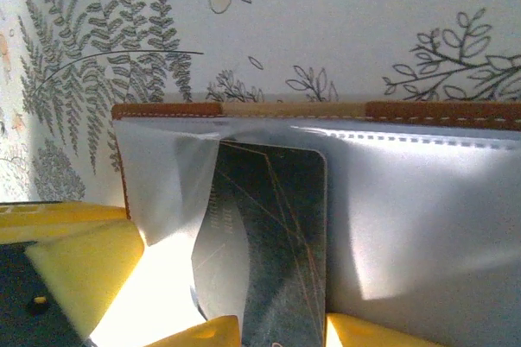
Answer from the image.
**I need to point straight at the card holder at <449, 112>. How much left/right, how much up/down?**
Shift 3.2 cm right and 6.0 cm up.

**i need the depth for the card holder at <449, 112>**
I'd say 6.5 cm.

